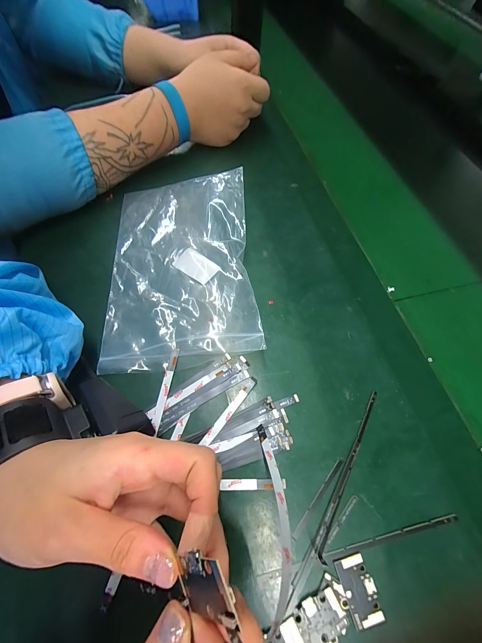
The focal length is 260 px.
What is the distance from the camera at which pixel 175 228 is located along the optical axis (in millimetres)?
320

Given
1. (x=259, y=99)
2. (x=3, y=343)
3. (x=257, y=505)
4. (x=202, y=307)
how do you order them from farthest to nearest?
(x=259, y=99), (x=202, y=307), (x=257, y=505), (x=3, y=343)

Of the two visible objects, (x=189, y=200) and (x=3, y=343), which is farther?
(x=189, y=200)

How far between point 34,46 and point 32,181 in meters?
0.468

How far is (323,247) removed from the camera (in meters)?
0.300

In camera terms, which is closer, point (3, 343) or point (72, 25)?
point (3, 343)

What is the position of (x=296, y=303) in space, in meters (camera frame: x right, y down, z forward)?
(0.058, -0.019, 0.271)

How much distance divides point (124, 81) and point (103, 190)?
0.390 m

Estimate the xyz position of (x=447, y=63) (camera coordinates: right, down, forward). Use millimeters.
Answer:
(836, -1046, 1045)

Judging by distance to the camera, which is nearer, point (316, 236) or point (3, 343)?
point (3, 343)

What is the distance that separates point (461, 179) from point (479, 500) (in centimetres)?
86.5

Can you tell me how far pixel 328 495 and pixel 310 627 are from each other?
0.076 m

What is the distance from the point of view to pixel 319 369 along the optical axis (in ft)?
0.792

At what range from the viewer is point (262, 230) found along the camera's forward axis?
1.036 feet

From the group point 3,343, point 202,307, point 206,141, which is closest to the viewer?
point 3,343

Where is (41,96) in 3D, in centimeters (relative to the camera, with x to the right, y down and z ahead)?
(-43.5, -49.0, 56.2)

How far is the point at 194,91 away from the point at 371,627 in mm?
581

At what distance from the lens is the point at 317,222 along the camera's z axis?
1.041 ft

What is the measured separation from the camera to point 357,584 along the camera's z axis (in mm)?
181

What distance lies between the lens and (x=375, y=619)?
6.84 inches

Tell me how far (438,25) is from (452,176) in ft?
2.139

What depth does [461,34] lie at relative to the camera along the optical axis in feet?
3.066

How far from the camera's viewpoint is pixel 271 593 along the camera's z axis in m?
0.180
